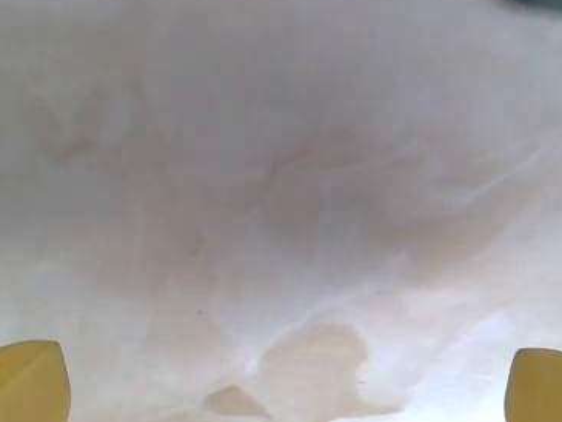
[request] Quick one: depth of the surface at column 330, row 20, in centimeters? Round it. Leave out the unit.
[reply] 13
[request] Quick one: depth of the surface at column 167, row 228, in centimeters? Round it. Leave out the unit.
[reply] 14
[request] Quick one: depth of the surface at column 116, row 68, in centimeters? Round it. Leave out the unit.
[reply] 14
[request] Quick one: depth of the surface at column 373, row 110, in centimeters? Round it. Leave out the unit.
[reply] 14
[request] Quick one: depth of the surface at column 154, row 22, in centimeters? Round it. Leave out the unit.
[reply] 13
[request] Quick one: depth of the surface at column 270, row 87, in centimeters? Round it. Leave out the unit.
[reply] 14
